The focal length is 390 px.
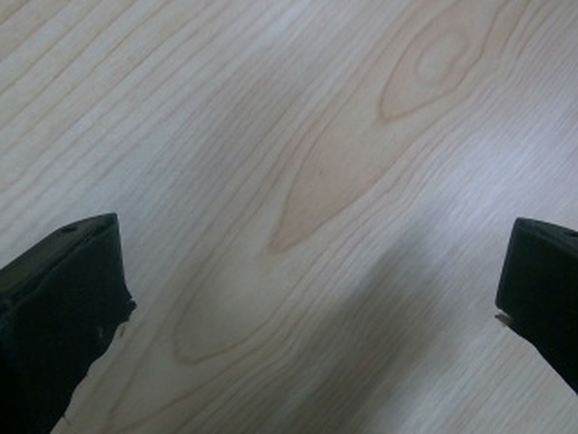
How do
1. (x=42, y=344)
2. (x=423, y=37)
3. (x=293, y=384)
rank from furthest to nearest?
(x=423, y=37)
(x=293, y=384)
(x=42, y=344)

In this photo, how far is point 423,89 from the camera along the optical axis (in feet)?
0.435

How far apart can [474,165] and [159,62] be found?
0.109 metres

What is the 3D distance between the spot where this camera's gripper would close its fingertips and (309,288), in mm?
15

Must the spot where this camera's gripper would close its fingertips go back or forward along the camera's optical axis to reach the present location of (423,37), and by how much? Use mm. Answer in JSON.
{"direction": "forward", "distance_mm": 22}

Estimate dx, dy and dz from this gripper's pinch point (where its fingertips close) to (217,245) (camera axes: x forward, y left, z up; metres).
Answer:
(0.006, 0.027, -0.001)

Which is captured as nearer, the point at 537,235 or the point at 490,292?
the point at 537,235

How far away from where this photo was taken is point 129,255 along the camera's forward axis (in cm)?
11.8

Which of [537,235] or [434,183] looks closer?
[537,235]

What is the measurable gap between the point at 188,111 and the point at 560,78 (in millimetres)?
127

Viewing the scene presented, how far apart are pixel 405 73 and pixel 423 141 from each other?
0.081ft

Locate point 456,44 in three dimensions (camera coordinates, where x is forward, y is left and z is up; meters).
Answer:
(0.136, -0.057, 0.059)

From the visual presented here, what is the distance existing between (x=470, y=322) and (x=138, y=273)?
0.334 ft

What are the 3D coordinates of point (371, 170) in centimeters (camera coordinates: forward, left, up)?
(12.7, -2.6, 1.5)

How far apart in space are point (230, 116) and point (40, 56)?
6.8 centimetres

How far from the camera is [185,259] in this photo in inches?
4.67

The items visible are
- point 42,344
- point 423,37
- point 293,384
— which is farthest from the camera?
point 423,37

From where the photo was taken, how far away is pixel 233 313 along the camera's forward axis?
0.117m

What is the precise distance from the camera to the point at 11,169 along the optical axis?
0.121 metres

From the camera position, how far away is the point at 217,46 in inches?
5.18

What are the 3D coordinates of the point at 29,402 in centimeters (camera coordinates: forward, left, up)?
(6.0, 4.1, -2.9)

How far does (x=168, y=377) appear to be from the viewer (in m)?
0.113

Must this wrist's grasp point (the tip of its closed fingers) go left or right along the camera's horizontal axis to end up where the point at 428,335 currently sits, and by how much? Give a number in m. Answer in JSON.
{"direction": "right", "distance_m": 0.037}

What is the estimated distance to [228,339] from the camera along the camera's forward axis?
0.378 ft

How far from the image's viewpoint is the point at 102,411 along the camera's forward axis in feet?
0.361

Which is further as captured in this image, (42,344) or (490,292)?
(490,292)

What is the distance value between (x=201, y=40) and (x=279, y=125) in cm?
4.0
